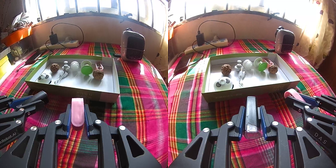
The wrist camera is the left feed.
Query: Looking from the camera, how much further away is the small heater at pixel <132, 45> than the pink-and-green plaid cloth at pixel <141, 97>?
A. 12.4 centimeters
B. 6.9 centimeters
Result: B
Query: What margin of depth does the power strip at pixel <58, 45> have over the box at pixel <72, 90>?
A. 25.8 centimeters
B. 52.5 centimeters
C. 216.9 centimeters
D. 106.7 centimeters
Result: A
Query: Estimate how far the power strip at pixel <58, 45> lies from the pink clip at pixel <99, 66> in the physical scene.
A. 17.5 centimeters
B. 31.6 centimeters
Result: B
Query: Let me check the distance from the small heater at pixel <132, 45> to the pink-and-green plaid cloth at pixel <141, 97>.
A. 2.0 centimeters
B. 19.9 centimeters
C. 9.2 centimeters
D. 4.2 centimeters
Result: B
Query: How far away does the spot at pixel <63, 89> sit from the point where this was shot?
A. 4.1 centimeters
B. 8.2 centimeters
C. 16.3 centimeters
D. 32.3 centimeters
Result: C
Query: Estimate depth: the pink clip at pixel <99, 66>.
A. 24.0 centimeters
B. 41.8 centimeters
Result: A
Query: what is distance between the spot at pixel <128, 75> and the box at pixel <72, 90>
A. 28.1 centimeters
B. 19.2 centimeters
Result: B
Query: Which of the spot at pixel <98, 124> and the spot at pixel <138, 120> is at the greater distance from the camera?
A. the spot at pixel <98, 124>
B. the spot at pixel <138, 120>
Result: B
